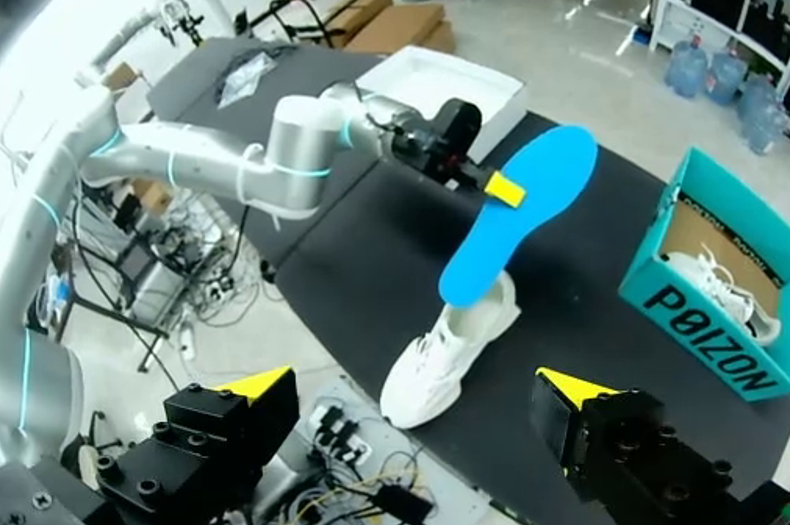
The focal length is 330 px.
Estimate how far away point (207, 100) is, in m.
1.19
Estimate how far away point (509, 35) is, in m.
2.16
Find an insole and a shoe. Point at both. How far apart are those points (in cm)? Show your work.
Insole: pixel (515, 211), depth ≈ 35.8 cm
Shoe: pixel (438, 358), depth ≈ 42.8 cm
Offset across the image ≈ 20.3 cm
Depth offset = 42.8 - 35.8 = 7.0 cm
Straight-line distance = √(offset across the image² + depth offset²) = √(20.3² + 7.0²) = 21.5 cm
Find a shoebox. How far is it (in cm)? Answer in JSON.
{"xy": [696, 332], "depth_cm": 38.5}
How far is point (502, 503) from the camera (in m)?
0.41
